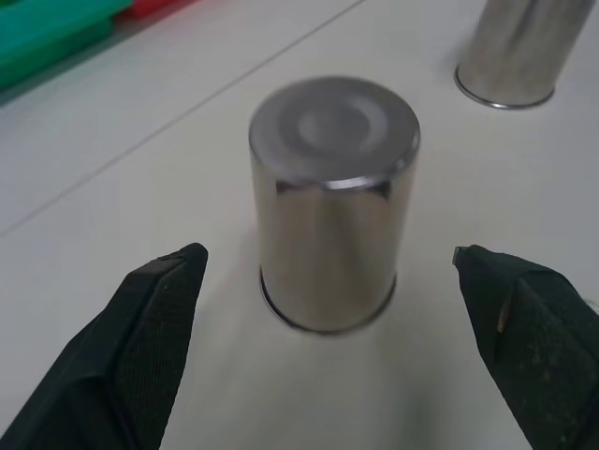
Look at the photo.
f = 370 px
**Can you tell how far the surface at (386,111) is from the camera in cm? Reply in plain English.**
Along the camera's viewing axis, the surface at (386,111) is 10.9 centimeters out.

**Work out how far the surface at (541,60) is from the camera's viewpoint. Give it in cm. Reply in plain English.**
In this image, the depth of the surface at (541,60) is roughly 20.4 centimeters.

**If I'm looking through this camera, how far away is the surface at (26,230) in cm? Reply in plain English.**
The distance between the lens and the surface at (26,230) is 19.3 centimeters.

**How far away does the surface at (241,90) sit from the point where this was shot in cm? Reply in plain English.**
The distance from the camera to the surface at (241,90) comes out to 25.4 centimeters.

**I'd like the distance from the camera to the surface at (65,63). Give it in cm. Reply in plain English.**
From the lens, the surface at (65,63) is about 27.8 centimeters away.

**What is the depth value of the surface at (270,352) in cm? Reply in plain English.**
The camera is separated from the surface at (270,352) by 14.4 centimeters.

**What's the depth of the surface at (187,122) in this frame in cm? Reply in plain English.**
Along the camera's viewing axis, the surface at (187,122) is 23.6 centimeters out.

